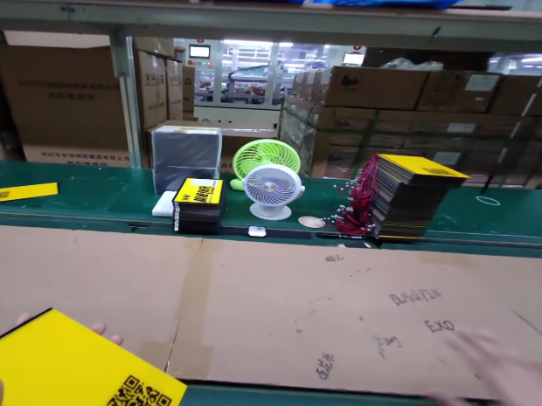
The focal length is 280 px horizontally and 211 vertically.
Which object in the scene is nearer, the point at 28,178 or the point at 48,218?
the point at 48,218

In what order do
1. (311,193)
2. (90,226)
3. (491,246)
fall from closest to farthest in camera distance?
1. (90,226)
2. (491,246)
3. (311,193)

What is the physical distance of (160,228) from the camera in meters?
0.695

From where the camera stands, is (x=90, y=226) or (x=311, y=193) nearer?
(x=90, y=226)

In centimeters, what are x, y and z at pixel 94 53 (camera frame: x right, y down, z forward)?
(-63.2, -71.0, 81.8)

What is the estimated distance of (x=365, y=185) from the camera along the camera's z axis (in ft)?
2.445

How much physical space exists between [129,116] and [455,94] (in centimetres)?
121.8

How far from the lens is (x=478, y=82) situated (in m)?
1.033

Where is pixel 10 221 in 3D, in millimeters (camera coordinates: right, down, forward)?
(-677, 66, 652)

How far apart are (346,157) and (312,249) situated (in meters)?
0.706

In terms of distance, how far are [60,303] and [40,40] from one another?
47.71 inches

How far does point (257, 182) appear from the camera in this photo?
0.717m

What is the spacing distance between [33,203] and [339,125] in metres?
1.118

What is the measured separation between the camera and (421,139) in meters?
1.208

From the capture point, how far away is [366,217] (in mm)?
798

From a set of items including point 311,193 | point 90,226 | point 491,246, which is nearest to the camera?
point 90,226

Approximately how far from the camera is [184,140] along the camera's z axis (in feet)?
2.385

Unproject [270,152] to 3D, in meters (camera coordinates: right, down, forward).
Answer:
(-0.002, -0.224, 0.883)

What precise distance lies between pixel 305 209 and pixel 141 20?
775mm

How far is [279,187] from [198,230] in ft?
0.815

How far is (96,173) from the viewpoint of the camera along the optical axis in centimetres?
98.6

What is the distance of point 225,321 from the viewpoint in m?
0.477
